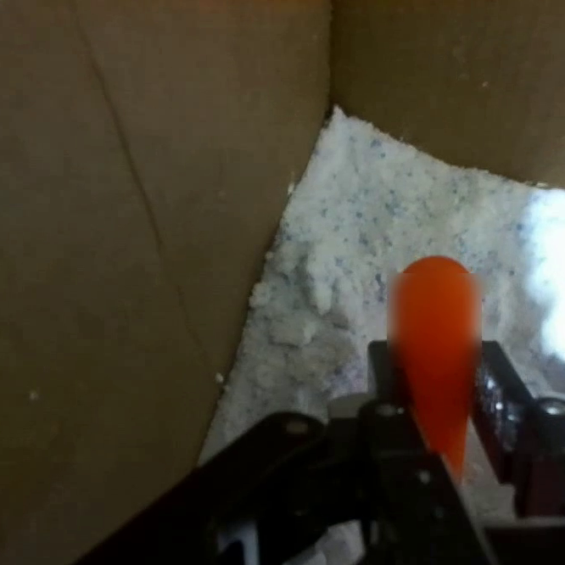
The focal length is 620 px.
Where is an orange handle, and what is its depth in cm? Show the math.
Location: (436, 295)
Opposite edges: (401, 367), (476, 367)
Apparent size = 476 - 401 = 75 px
Actual size ~ 1.9 cm
Distance = focal length * actual size / apparent size = 620 * 1.9 / 75 = 15.7 cm
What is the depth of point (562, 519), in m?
0.100
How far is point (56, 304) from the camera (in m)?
0.092
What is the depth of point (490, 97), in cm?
17.5
